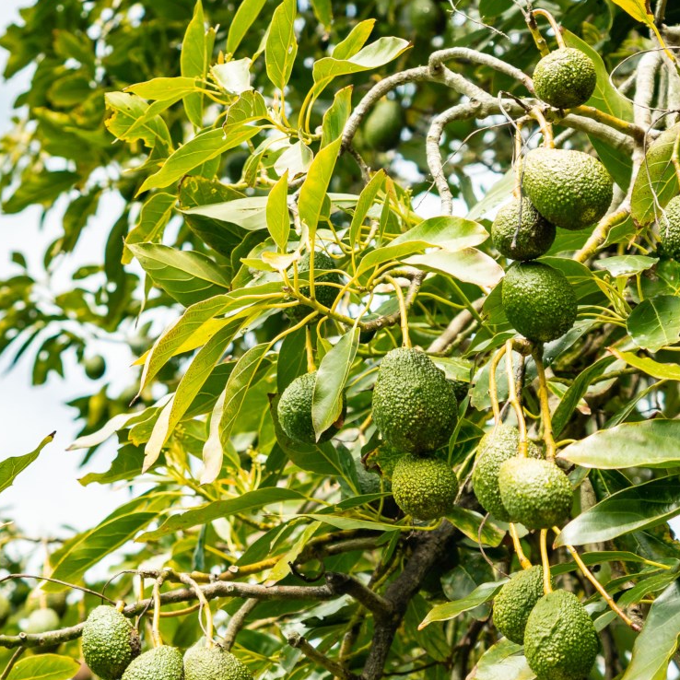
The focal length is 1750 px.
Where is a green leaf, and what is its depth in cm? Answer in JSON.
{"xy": [669, 445], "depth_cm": 133.1}
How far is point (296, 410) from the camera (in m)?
1.544
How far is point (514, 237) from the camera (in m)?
1.349
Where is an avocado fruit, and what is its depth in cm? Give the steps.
Location: (414, 403)
Edges: (399, 346), (424, 451)
Apparent size = sqrt((424 - 399)^2 + (451 - 346)^2) = 108 px
True size ≈ 8.5 cm
Depth = focal length * true size / apparent size = 1750 * 8.5 / 108 = 137.7 cm
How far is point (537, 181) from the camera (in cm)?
133.1
